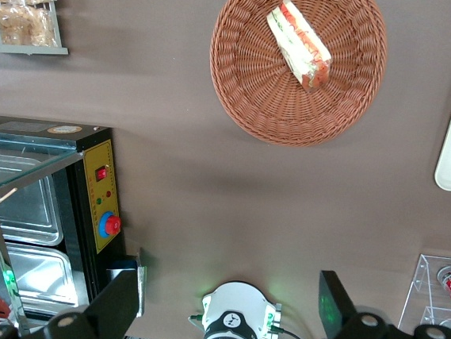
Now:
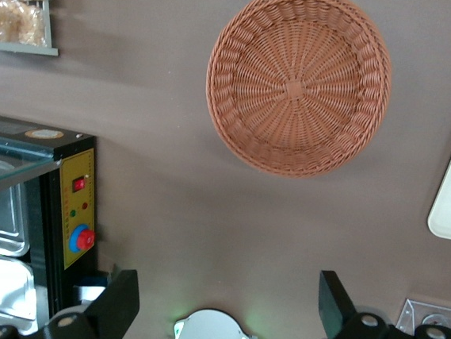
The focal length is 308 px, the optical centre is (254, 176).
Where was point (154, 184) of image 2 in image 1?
[170, 168]
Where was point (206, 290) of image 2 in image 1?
[229, 264]
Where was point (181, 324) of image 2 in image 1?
[209, 297]
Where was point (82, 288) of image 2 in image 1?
[113, 271]
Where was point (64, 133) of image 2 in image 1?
[82, 127]
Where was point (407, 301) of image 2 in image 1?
[421, 256]
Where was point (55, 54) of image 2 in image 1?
[66, 53]
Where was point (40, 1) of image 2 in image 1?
[46, 3]
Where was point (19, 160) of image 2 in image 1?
[46, 155]
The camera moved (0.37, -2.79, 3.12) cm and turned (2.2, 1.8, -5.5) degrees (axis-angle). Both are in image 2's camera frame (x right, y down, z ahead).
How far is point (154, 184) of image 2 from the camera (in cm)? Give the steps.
Same point in image 1: (170, 168)
Lens distortion: small
Without the rotation = (170, 168) rotated by (-2.2, -1.8, 5.5) degrees = (160, 171)
Shift in y = 171 - 184 = -13 px
Pixels from centre = 171 - 176 = -5 px
Depth = (focal length × move down - pixels from centre × move ahead) / shift = (308 × (-2.79) - (-5) × 3.12) / (-13) = (-859.32 - (-15.6)) / (-13) = -843.72 / (-13) = 64.9 cm
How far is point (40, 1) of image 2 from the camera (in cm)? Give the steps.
Same point in image 1: (46, 3)
Lens distortion: small
Without the rotation = (46, 3) rotated by (-2.2, -1.8, 5.5) degrees = (54, -5)
Shift in x = 54 - 40 = 14 px
Pixels from centre = 54 - 254 = -200 px
Depth = (focal length × move right - pixels from centre × move ahead) / shift = (308 × 0.37 - (-200) × 3.12) / 14 = (113.96 - (-624)) / 14 = 737.96 / 14 = 52.7 cm
